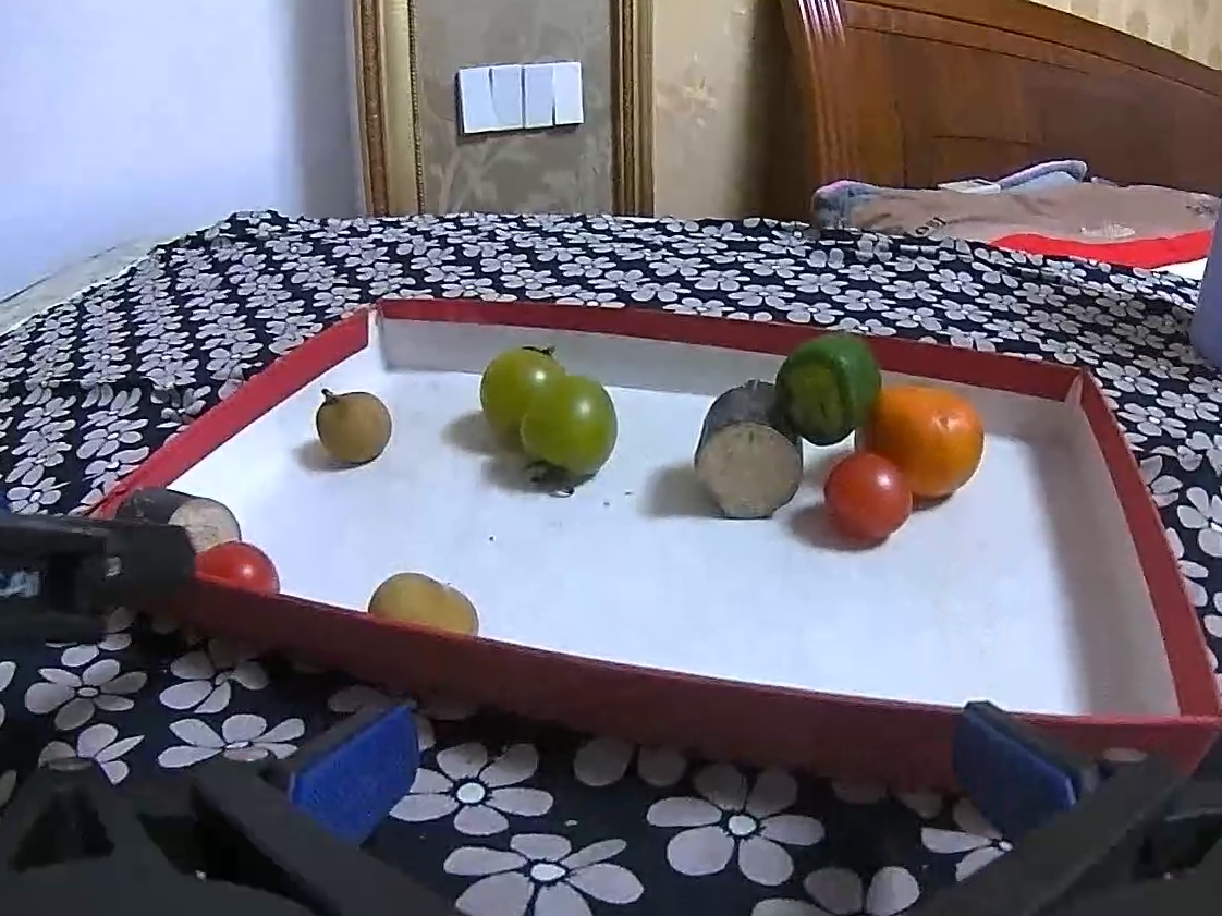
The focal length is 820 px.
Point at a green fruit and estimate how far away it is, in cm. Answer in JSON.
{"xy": [826, 375], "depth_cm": 24.7}
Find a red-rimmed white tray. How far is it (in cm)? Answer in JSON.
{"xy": [666, 680], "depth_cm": 16.1}
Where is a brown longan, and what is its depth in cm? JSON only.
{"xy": [352, 426], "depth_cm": 28.6}
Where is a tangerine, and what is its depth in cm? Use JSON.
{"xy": [927, 440], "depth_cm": 25.6}
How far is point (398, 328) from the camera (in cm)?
35.4
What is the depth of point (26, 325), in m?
0.51
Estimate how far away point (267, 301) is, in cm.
50.2
